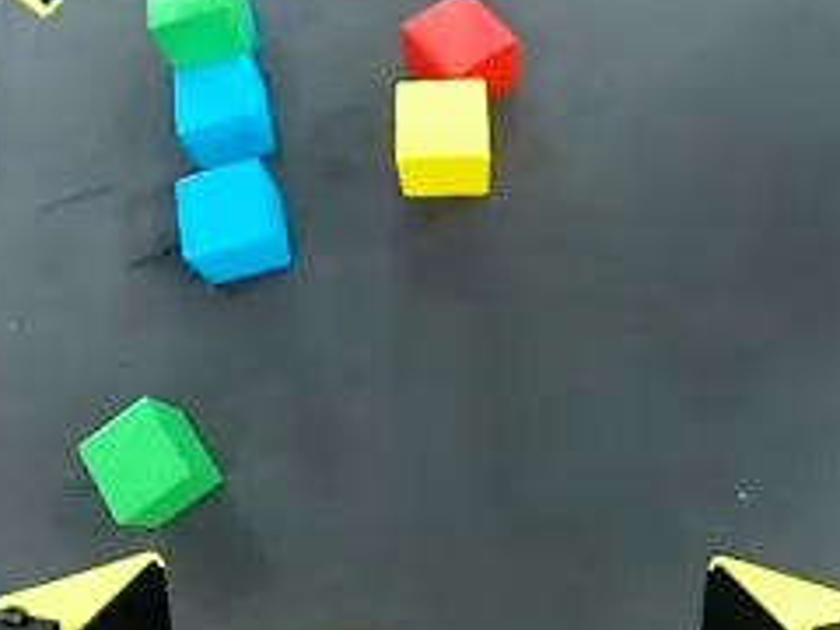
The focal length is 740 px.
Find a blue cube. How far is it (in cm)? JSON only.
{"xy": [232, 204], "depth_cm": 23.5}
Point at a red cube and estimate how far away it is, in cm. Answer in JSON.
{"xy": [456, 40], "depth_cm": 24.7}
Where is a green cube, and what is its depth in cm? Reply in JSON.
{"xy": [145, 460], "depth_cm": 21.2}
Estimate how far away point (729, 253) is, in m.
0.249
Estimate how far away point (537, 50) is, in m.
0.279
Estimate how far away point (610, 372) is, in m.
0.240
